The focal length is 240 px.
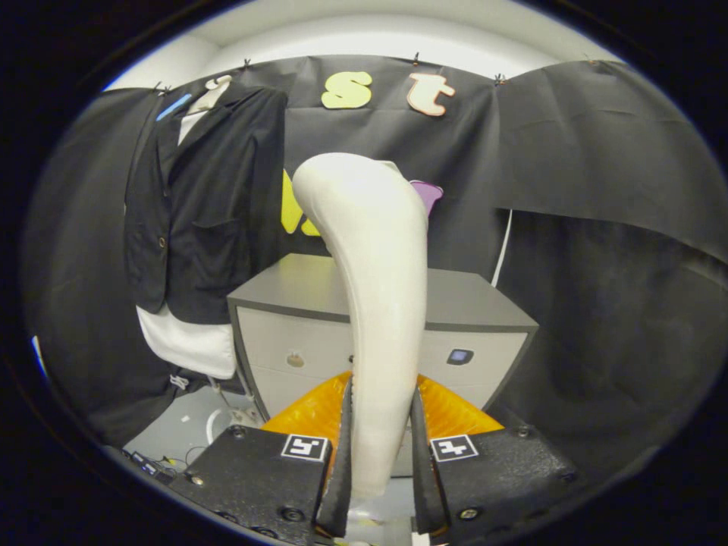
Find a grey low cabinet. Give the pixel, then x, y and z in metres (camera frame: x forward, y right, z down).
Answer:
[456, 303], at (0.478, 0.190, 0.073)

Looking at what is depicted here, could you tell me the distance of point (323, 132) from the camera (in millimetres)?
784

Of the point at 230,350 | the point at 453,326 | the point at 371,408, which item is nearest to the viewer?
the point at 371,408

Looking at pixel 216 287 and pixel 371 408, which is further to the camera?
pixel 216 287

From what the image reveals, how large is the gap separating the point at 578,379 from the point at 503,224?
0.731 m

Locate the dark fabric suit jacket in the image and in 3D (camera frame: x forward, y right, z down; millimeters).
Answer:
[212, 213], at (409, -308, -137)

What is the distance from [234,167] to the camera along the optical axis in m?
0.399

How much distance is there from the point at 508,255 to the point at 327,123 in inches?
37.51

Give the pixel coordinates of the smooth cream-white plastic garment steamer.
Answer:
(379, 303)

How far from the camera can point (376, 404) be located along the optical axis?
103 mm

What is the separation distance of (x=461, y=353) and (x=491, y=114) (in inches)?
41.80

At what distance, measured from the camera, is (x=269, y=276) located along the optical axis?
0.519 metres

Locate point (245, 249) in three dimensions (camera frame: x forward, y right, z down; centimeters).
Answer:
(46.9, -25.0, -5.8)

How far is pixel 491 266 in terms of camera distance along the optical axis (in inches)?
36.14

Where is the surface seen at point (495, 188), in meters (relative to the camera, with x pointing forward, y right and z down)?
(0.806, 0.509, -0.388)

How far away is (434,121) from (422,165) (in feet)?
0.765

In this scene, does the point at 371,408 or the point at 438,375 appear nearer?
the point at 371,408

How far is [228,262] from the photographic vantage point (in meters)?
0.437

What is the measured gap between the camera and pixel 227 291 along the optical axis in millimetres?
442

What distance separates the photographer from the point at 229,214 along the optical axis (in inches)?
16.59
